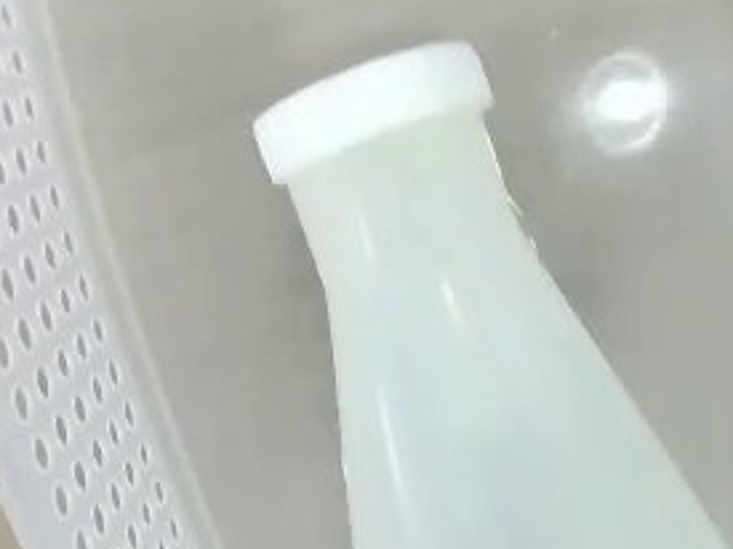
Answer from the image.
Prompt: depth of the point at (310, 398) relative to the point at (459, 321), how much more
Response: The point at (310, 398) sits 6.7 cm further back.

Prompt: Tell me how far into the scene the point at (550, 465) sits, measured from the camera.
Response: Around 19.6 cm.

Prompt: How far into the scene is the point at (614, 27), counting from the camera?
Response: Roughly 23.4 cm from the viewpoint.

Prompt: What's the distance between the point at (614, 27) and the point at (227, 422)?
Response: Straight line: 14.8 cm.

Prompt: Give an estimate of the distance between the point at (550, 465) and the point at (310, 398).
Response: roughly 8.7 cm

